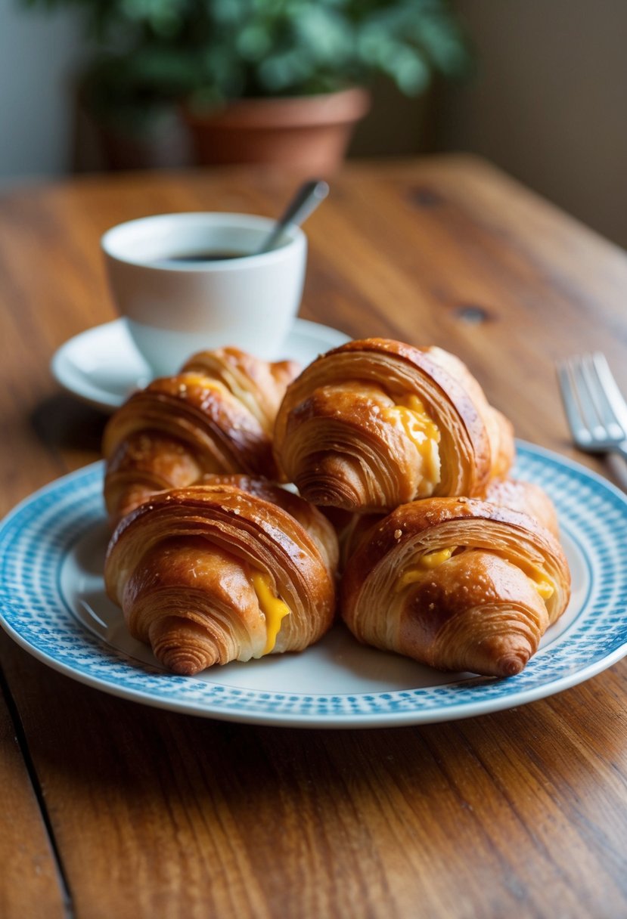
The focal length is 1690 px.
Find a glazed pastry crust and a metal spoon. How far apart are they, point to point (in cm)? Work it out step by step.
Glazed pastry crust: pixel (377, 447), depth: about 58.9 cm
Metal spoon: pixel (297, 211), depth: about 83.0 cm
Gap across the image: about 12.1 cm
Depth gap = 83.0 - 58.9 = 24.1 cm
Total distance = sqrt(gap across the image^2 + depth gap^2) = sqrt(12.1^2 + 24.1^2) = 27.0 cm
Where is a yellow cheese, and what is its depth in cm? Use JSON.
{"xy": [418, 435], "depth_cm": 59.9}
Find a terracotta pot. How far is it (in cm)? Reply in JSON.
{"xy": [280, 130], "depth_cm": 156.0}
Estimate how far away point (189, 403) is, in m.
0.65
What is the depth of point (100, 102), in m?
1.67
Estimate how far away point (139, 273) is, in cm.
76.5
